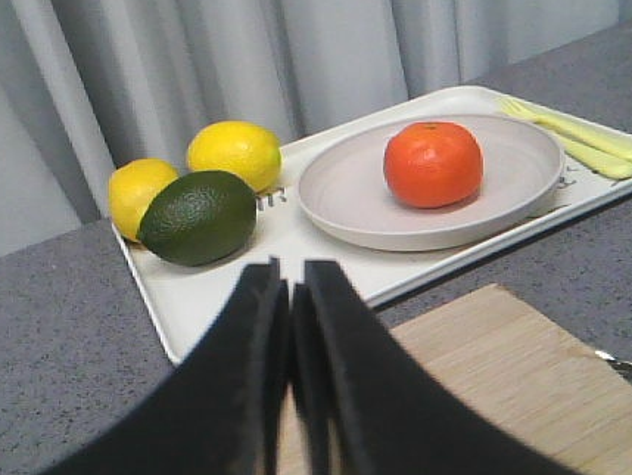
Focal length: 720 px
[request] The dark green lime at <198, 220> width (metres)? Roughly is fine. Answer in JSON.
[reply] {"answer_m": 0.08}
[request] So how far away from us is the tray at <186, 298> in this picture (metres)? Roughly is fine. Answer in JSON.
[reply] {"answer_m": 0.49}
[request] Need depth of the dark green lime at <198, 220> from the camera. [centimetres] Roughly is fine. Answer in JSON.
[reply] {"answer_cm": 50}
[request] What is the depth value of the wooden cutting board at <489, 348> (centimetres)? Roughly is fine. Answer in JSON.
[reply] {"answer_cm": 36}
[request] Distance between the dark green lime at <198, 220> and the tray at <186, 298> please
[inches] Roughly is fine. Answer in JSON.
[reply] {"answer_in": 2}
